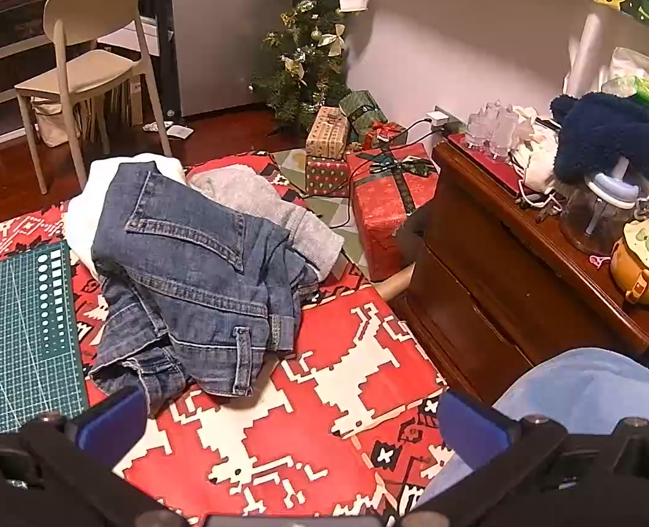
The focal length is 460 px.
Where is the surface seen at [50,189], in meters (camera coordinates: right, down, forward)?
(-0.983, -0.278, 1.417)

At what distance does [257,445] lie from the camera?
0.347m

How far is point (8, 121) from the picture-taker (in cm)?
162.9

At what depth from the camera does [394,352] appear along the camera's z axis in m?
0.425

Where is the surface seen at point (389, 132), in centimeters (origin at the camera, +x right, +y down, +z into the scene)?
(20.4, -40.7, 136.5)

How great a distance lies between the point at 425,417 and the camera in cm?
37.7

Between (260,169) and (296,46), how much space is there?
1.055 metres

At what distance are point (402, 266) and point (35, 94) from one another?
3.749 feet

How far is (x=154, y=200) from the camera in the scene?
14.50 inches

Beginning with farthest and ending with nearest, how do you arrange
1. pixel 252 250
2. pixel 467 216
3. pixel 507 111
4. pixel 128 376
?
1. pixel 467 216
2. pixel 507 111
3. pixel 252 250
4. pixel 128 376

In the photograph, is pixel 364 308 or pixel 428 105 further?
pixel 428 105

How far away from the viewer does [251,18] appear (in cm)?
158.6

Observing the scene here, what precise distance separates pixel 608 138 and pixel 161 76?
1646mm

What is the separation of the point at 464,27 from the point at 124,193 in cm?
99.5

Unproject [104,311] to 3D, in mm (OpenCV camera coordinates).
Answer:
(-230, 49, 435)

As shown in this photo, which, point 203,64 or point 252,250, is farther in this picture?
point 203,64

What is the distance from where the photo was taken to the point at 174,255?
1.194 ft

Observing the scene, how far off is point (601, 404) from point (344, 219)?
3.355 feet

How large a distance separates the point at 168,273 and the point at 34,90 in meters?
1.128

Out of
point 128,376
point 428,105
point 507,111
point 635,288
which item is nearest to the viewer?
point 128,376

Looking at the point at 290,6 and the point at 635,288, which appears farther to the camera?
the point at 290,6

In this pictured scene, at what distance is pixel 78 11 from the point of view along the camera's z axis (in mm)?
907

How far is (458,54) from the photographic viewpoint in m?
1.073
